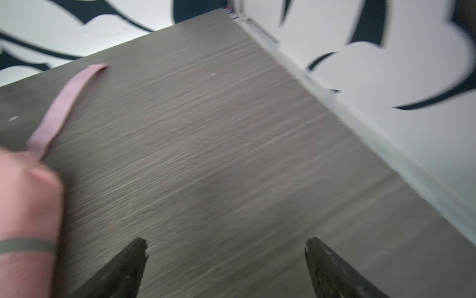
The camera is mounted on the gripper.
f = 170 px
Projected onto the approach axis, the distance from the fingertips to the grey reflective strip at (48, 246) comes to 1 inch.
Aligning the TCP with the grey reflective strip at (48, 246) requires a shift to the left.
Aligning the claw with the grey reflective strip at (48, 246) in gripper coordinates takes 14.7 cm to the left and 4.0 cm down.
